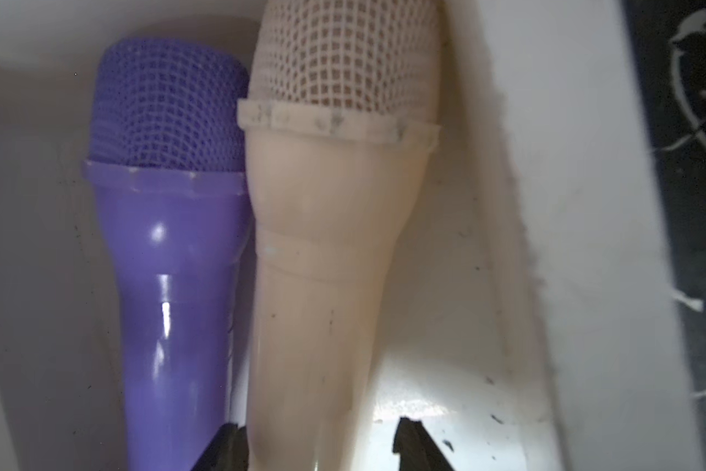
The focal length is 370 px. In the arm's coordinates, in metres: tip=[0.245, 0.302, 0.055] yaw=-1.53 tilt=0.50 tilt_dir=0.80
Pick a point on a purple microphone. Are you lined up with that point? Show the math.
Purple microphone: at (169, 238)
Spot straight below the gripper: (368, 362)
Gap right in the image ≈ -0.041 m
Gap up in the image ≈ 0.049 m
Image right, in the arm's axes = (cos(yaw), sin(yaw)) = (cos(-1.53), sin(-1.53)) = (0.041, -0.999)
Image up, in the arm's axes = (-sin(yaw), cos(yaw)) = (0.999, 0.041)
Move = gap right × image right + gap up × image up = -0.041 × (0.041, -0.999) + 0.049 × (0.999, 0.041) = (0.047, 0.043) m
New position = tip + move = (0.245, 0.302) + (0.047, 0.043) = (0.292, 0.345) m
Distance to move = √(0.047² + 0.043²) = 0.064 m
Lined up (within 0.02 m)? 0.064 ≥ 0.02, so no
